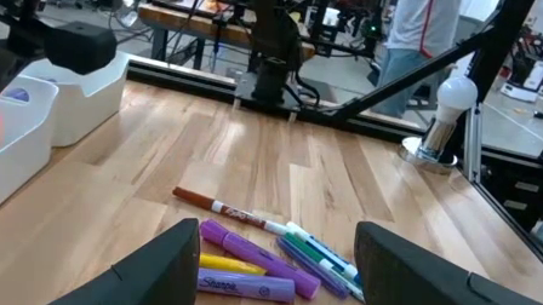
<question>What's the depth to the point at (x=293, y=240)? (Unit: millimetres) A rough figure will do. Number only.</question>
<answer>386</answer>
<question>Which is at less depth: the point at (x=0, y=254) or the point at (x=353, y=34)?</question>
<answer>point at (x=0, y=254)</answer>
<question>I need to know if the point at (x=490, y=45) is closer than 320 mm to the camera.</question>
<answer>No.</answer>
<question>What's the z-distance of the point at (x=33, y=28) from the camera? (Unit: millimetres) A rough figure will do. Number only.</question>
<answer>316</answer>
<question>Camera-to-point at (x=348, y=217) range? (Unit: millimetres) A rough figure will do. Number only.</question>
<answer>471</answer>
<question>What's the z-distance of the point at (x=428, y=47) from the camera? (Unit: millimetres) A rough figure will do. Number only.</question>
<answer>1851</answer>
